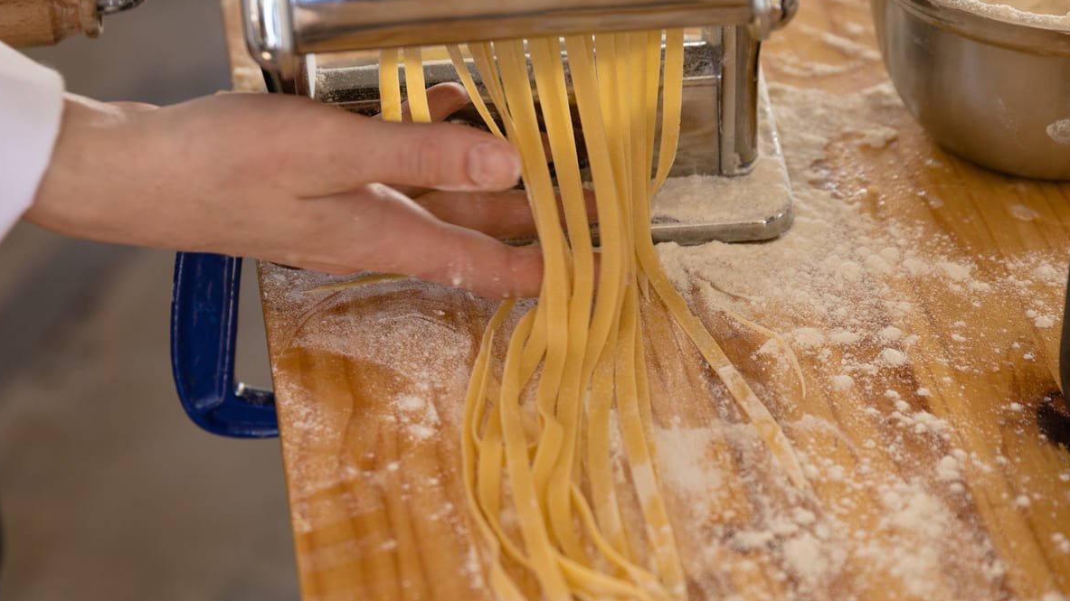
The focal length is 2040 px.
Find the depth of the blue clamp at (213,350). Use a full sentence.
The distance between the lens and the blue clamp at (213,350) is 79.3 centimetres.
